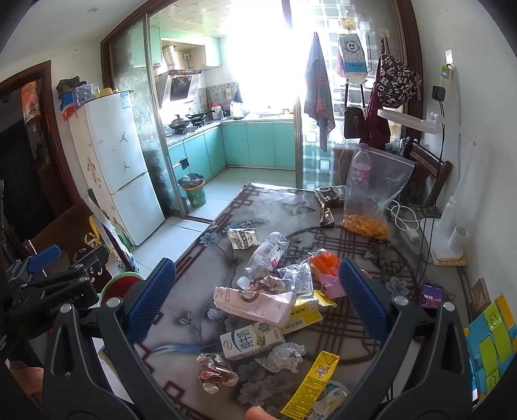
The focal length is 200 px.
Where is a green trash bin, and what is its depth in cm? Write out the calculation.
Location: (193, 183)
Opposite edges: (187, 174), (204, 203)
Span in pixels = √((204 − 187)² + (203 − 174)²) = 34 px
True span ≈ 39.3 cm
Distance = focal length × true span ÷ span in pixels = 200 × 39.3 ÷ 34 = 231.2 cm
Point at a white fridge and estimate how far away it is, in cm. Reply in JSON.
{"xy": [103, 127], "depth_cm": 118.0}
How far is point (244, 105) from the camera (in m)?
3.036
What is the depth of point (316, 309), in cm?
34.6
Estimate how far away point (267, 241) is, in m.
0.503
